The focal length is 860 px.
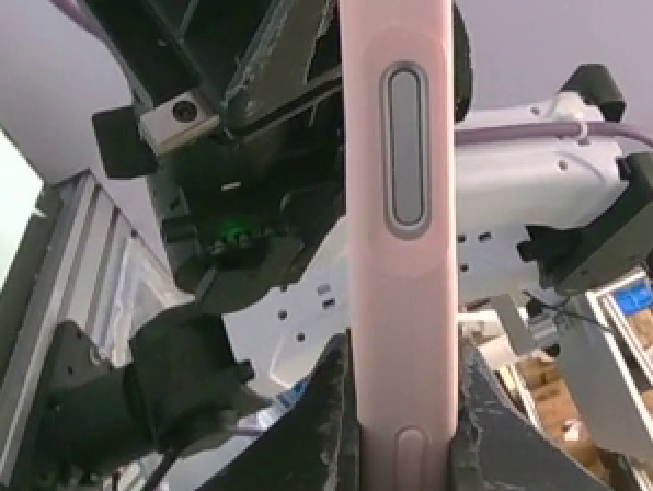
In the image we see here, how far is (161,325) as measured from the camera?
56.2 centimetres

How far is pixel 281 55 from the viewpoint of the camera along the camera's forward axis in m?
0.191

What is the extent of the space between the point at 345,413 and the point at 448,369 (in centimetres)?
1.4

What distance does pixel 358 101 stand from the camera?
0.311ft

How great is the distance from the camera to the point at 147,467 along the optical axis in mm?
672

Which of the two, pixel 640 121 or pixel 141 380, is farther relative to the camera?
pixel 640 121

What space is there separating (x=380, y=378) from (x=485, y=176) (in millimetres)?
328

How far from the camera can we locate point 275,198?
1.132 ft

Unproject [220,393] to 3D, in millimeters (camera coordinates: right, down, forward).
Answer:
(-64, 90, 532)

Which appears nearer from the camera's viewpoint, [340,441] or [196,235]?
[340,441]

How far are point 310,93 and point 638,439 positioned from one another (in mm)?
1049

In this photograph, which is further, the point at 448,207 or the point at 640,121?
the point at 640,121

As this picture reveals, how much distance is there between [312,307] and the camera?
531 mm

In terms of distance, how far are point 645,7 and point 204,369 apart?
1.838 ft

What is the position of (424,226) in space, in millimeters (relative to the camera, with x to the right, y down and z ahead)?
(11, -2, 97)

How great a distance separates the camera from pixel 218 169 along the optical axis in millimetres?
325

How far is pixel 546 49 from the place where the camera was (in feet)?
2.684

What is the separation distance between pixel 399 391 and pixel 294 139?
0.244 m

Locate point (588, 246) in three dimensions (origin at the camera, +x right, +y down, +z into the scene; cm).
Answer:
(15.4, 0.1, 49.0)

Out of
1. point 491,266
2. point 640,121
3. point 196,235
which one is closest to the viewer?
point 196,235

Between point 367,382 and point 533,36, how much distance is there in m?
0.767

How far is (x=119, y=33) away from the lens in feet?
0.740

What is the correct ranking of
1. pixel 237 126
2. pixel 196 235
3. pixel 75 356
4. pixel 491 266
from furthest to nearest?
pixel 75 356 > pixel 491 266 > pixel 196 235 > pixel 237 126
